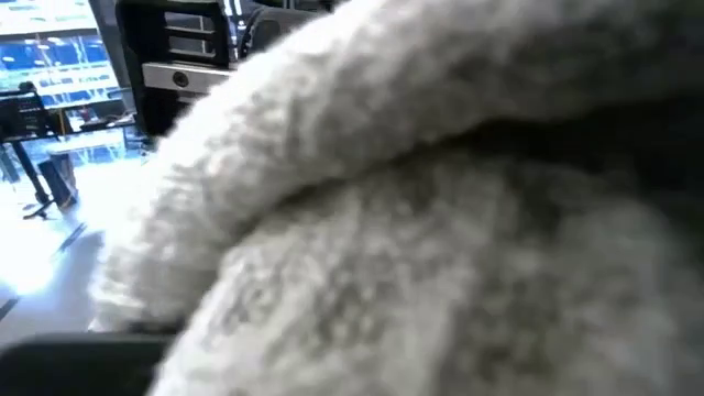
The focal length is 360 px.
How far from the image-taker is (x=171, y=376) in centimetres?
3.6

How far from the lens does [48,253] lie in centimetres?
265.4

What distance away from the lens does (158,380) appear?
0.118 feet

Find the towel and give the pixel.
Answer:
(441, 220)

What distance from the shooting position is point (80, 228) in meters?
3.027

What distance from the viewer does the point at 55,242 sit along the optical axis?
111.06 inches
